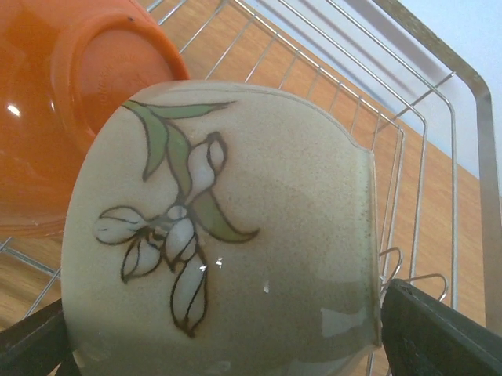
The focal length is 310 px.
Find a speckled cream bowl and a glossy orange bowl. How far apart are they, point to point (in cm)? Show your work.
Speckled cream bowl: at (220, 240), depth ≈ 7.1 cm
Glossy orange bowl: at (77, 56), depth ≈ 9.4 cm
Offset in the image plane ≈ 7.0 cm
Depth offset = 9.4 - 7.1 = 2.3 cm
Straight-line distance = sqrt(offset in the image plane^2 + depth offset^2) = sqrt(7.0^2 + 2.3^2) = 7.4 cm
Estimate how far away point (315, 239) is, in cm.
7.2
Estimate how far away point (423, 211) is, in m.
0.365
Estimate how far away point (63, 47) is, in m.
0.092
